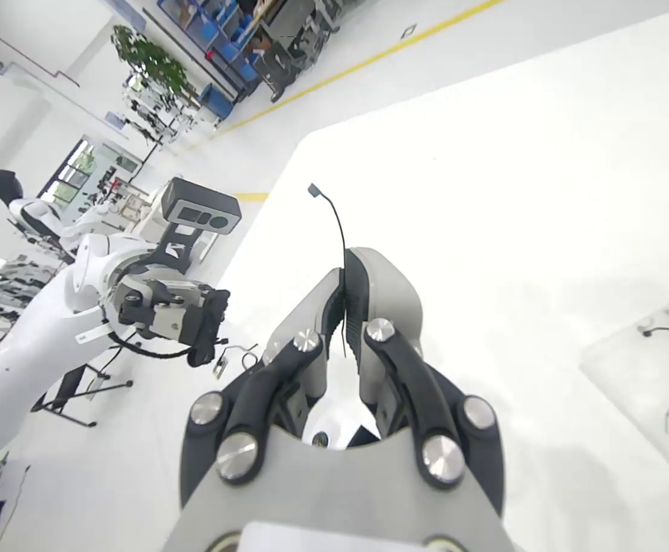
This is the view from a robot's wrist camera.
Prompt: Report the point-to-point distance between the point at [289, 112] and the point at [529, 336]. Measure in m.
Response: I get 3.55 m.

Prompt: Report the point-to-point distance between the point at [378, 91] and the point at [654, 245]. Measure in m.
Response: I get 2.27 m.

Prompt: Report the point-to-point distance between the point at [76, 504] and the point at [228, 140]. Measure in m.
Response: I get 4.43 m.

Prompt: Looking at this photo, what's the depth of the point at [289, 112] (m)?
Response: Roughly 3.11 m from the viewpoint.

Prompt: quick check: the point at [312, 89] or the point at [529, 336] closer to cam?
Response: The point at [529, 336] is closer to the camera.

